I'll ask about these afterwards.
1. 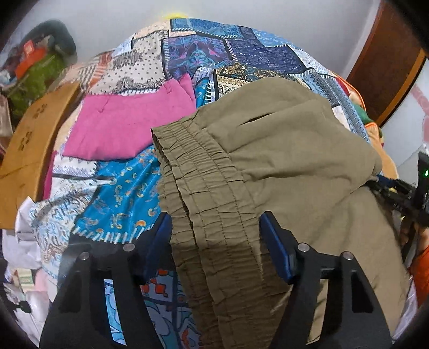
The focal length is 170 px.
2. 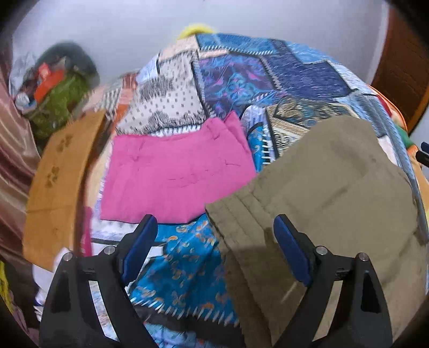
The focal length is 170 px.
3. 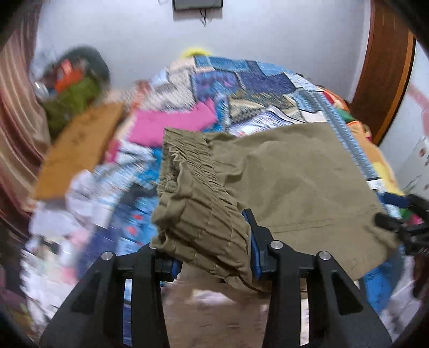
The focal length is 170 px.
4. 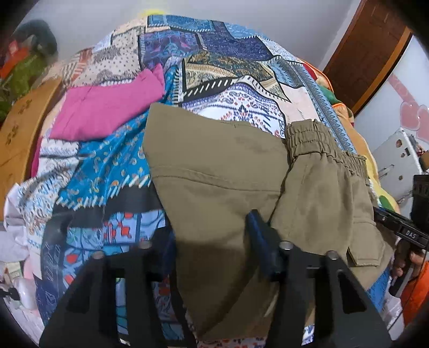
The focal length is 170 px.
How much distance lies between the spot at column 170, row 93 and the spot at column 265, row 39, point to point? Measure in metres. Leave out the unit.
0.492
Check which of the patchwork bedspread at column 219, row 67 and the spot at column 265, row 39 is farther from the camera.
spot at column 265, row 39
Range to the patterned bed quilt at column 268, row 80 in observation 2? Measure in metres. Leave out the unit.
0.356
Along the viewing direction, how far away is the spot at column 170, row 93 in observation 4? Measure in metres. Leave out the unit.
0.247
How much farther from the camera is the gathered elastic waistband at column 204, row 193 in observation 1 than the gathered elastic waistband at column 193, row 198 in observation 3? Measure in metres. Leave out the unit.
0.046
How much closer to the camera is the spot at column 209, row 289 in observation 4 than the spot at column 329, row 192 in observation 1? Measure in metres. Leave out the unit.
0.034
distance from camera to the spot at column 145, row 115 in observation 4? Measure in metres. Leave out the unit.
0.223
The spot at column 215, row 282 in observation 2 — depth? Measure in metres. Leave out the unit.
0.149
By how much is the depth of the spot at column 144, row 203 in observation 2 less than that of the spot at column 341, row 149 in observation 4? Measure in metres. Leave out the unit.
0.072
